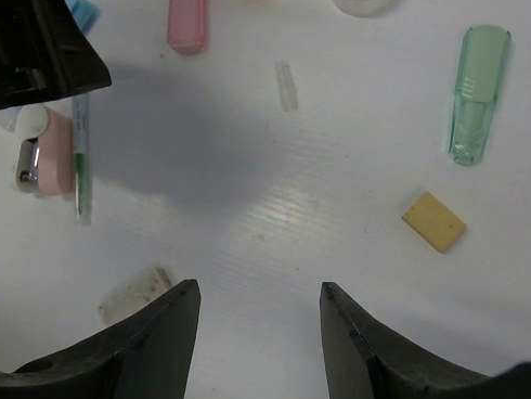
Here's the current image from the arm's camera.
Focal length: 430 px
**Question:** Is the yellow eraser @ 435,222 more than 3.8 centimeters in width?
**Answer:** nope

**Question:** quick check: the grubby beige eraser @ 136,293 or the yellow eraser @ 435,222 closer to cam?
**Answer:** Depth-wise, of the grubby beige eraser @ 136,293 and the yellow eraser @ 435,222, the nearer is the yellow eraser.

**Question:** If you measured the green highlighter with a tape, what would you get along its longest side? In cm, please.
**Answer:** From one end to the other, the green highlighter is roughly 9 centimeters.

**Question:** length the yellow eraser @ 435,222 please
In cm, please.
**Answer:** At full length, the yellow eraser @ 435,222 measures close to 3 centimeters.

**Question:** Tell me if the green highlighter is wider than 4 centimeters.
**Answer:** nope

